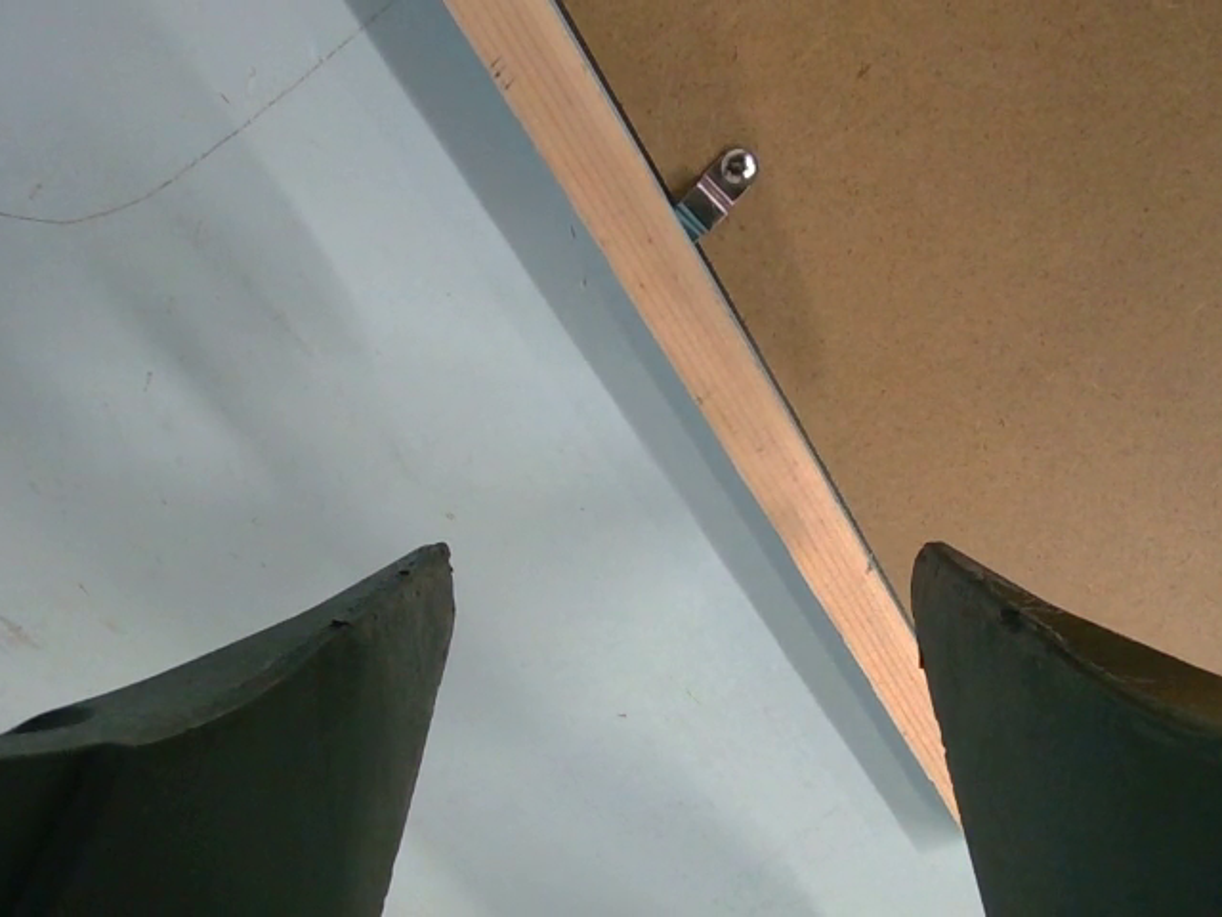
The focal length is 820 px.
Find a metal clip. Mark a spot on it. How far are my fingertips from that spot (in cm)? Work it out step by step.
Where the fingertips would meet: at (680, 565), depth ≈ 14.9 cm
Metal clip: at (709, 199), depth ≈ 15.3 cm
Ahead = object depth − fingertip depth = 15.3 − 14.9 = 0.4 cm
Right of the fingertips ≈ 0.5 cm
Down from the fingertips ≈ -6.7 cm
Straight-line distance = √(ahead² + right² + down²) = √(0.4² + 0.5² + (-6.7)²) = 6.7 cm
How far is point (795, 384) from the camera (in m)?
0.173
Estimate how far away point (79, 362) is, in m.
0.169
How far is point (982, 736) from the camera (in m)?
0.114
